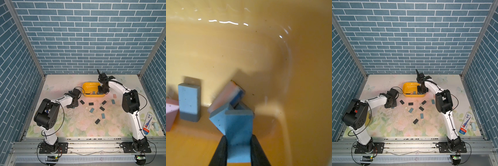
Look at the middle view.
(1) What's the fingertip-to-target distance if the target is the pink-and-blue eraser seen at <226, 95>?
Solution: 4.1 centimetres.
